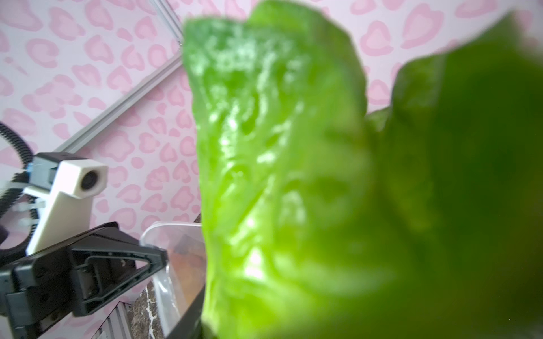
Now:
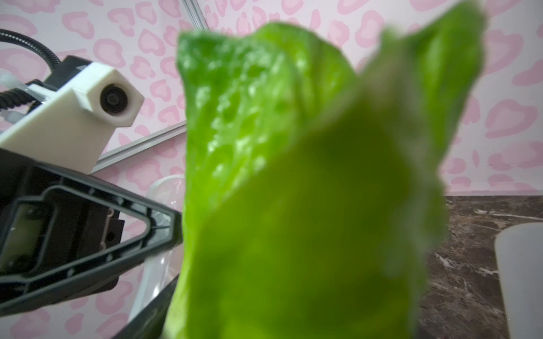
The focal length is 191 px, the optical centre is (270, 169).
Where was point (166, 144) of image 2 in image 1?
[128, 112]
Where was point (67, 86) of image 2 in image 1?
[55, 187]
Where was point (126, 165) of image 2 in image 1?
[95, 143]
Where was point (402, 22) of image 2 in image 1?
out of view
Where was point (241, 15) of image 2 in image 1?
out of view
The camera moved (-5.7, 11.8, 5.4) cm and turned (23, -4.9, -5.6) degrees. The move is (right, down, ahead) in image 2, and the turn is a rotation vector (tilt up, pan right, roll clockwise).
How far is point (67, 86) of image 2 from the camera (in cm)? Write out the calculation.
Match in image 1: (55, 187)
Lens distortion: small
With the camera's turn undone = (55, 187) rotated by (-23, 4.9, 5.6) degrees = (66, 244)
Shift in y = 244 - 86 = 158 px
Pixels from centre = 244 - 169 = 75 px
Depth = (focal length · move down - pixels from centre · move ahead) / shift = (191 · 11.8 - 75 · 5.4) / 158 = (2253.8 - 405) / 158 = 1848.8 / 158 = 11.7 cm
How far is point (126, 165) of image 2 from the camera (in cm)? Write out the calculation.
Match in image 1: (95, 143)
Lens distortion: small
With the camera's turn undone = (95, 143) rotated by (-23, 4.9, 5.6) degrees = (121, 205)
Shift in y = 205 - 165 = 40 px
Pixels from centre = 205 - 169 = 36 px
Depth = (focal length · move down - pixels from centre · move ahead) / shift = (191 · 11.8 - 36 · 5.4) / 40 = (2253.8 - 194.4) / 40 = 2059.4 / 40 = 51.5 cm
